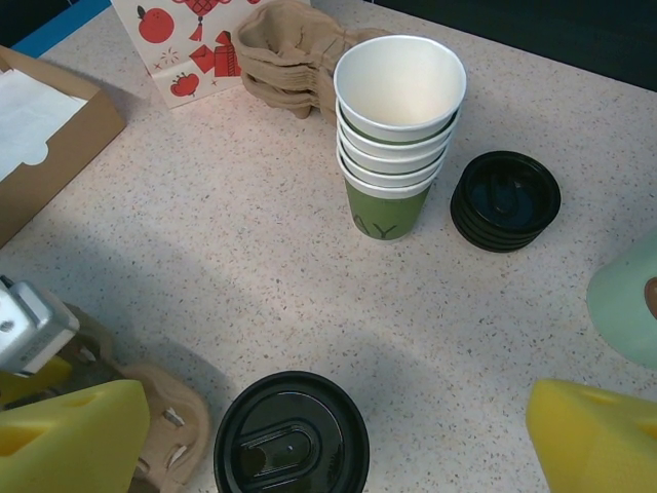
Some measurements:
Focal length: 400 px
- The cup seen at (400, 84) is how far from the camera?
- 30.4 centimeters
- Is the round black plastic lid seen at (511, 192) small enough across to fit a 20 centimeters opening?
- yes
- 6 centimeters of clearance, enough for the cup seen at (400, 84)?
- no
